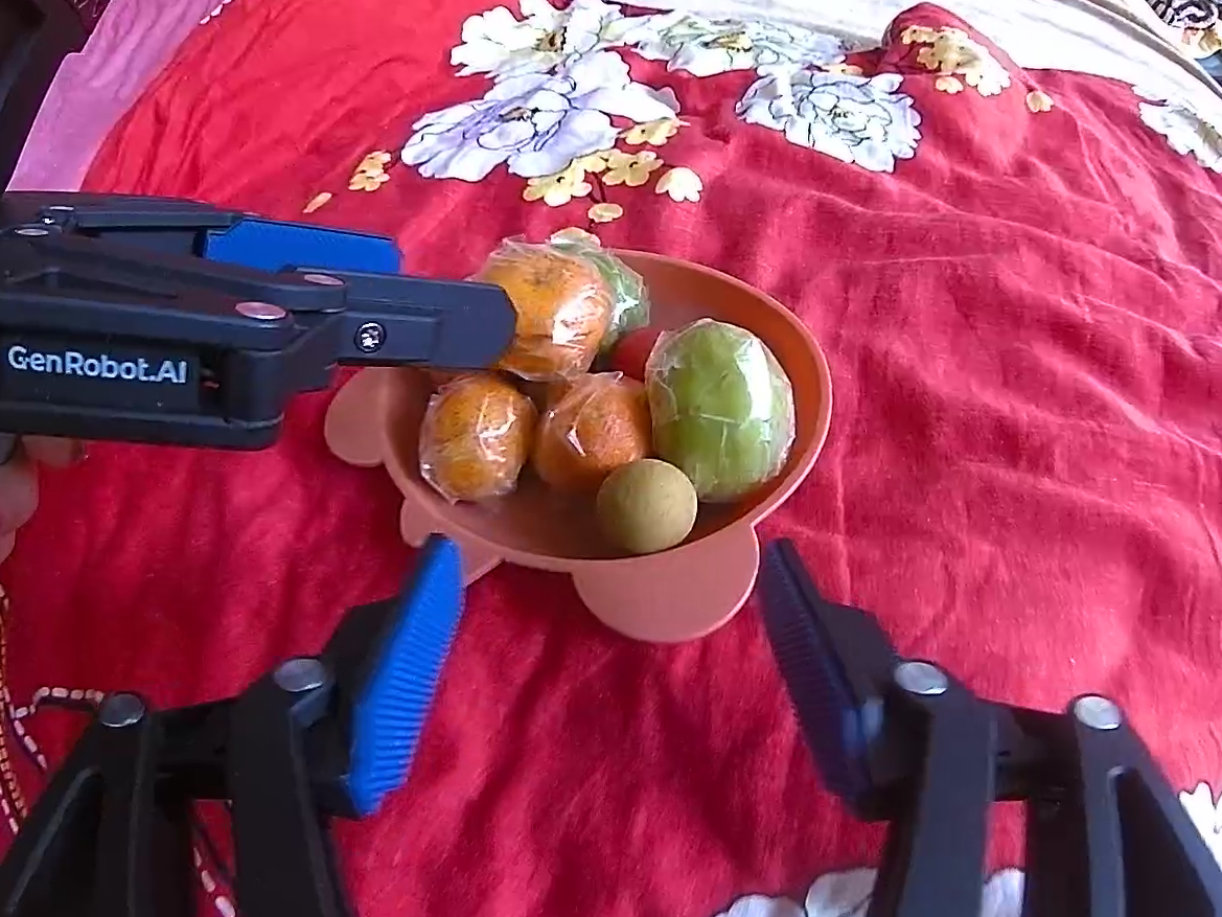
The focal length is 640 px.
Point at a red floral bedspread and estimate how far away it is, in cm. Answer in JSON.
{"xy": [1087, 434], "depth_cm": 16.3}
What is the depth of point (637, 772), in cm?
13.8
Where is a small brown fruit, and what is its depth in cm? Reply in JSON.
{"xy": [646, 504], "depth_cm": 16.3}
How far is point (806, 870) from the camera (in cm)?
11.0
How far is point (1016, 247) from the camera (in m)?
0.22
